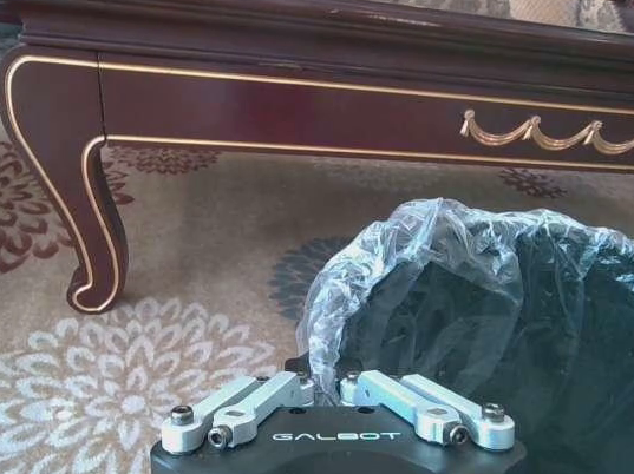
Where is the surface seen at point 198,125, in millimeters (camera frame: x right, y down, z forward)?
(-153, -144, 601)

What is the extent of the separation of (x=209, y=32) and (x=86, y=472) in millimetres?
546

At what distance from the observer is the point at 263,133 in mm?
624

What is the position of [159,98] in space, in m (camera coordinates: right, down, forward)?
(-0.194, -0.171, 0.573)

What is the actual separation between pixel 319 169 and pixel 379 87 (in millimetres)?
713

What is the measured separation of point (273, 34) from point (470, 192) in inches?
35.79

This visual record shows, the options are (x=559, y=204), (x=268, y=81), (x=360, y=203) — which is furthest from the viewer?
(x=559, y=204)

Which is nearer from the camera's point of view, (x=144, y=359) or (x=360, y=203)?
(x=144, y=359)

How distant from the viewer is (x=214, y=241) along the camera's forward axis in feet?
3.15

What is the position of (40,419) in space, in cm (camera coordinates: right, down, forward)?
(-36.4, 24.0, 58.0)

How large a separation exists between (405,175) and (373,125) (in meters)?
0.76

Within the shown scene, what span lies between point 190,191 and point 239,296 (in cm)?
39.3

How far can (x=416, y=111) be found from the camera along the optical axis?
650mm

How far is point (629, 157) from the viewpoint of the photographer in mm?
770

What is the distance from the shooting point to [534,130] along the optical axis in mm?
704

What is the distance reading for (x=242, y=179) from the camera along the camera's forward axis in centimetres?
120.8

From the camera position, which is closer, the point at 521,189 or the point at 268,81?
the point at 268,81

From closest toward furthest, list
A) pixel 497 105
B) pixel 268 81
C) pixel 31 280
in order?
pixel 268 81 → pixel 497 105 → pixel 31 280

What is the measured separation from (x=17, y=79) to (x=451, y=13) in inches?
20.21

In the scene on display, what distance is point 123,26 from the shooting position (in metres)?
0.52

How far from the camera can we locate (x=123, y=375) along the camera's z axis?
0.66 meters

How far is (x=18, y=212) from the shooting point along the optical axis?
36.94 inches
